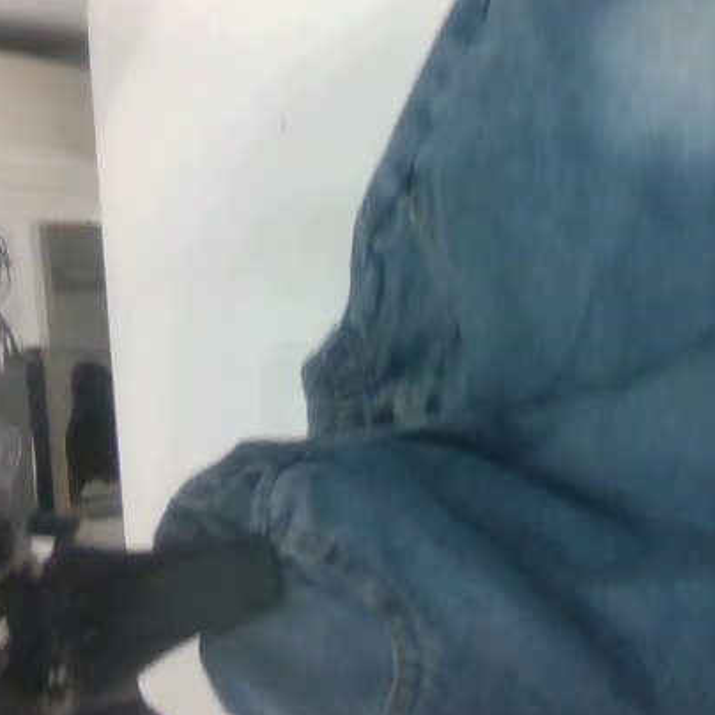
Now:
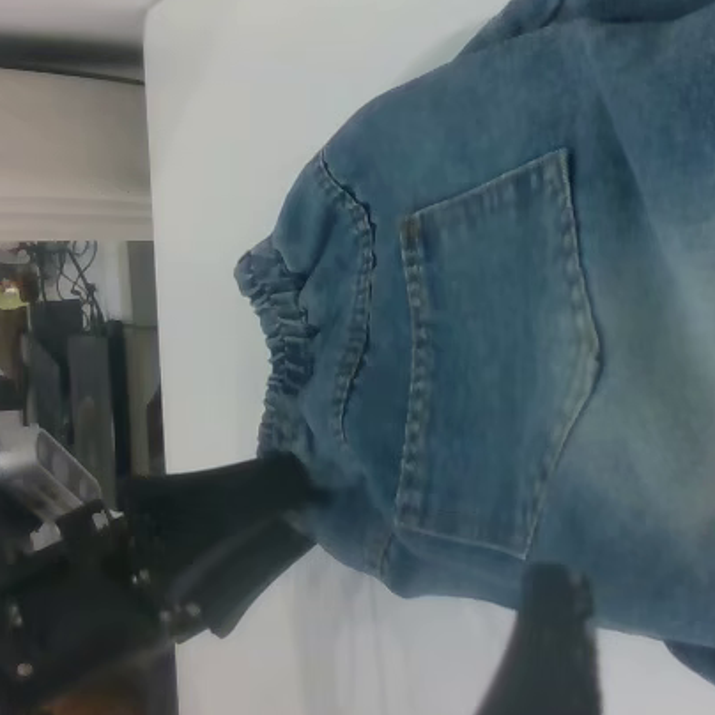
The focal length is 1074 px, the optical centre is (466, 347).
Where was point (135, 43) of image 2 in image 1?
[74, 25]
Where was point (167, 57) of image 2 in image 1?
[111, 23]
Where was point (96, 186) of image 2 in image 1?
[40, 156]
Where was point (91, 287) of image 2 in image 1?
[4, 323]
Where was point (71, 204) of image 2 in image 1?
[17, 172]
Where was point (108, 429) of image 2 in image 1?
[28, 457]
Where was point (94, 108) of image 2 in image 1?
[36, 87]
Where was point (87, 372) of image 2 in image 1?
[3, 406]
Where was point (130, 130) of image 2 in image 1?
[69, 106]
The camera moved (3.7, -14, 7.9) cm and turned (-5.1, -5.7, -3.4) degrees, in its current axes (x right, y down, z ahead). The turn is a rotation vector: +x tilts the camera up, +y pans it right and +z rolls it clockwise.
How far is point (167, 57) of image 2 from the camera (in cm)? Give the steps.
Same point in image 1: (111, 23)
Lens distortion: small
With the camera's turn undone = (111, 23) rotated by (5.1, 5.7, 3.4) degrees = (239, -92)
Parallax in y = -92 - 57 = -149 px
Pixels from centre = -92 - 347 = -439 px
Depth = (focal length · move down - pixels from centre · move ahead) / parallax = (1074 · (-14) - (-439) · 7.9) / (-149) = (-15036 - (-3468.1)) / (-149) = -11567.9 / (-149) = 77.6 cm
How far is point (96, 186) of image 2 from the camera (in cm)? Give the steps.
Same point in image 1: (40, 156)
Lens distortion: small
With the camera's turn undone = (40, 156) rotated by (5.1, 5.7, 3.4) degrees = (167, 42)
Parallax in y = 42 - 186 = -144 px
Pixels from centre = 42 - 347 = -305 px
Depth = (focal length · move down - pixels from centre · move ahead) / parallax = (1074 · (-14) - (-305) · 7.9) / (-144) = (-15036 - (-2409.5)) / (-144) = -12626.5 / (-144) = 87.7 cm
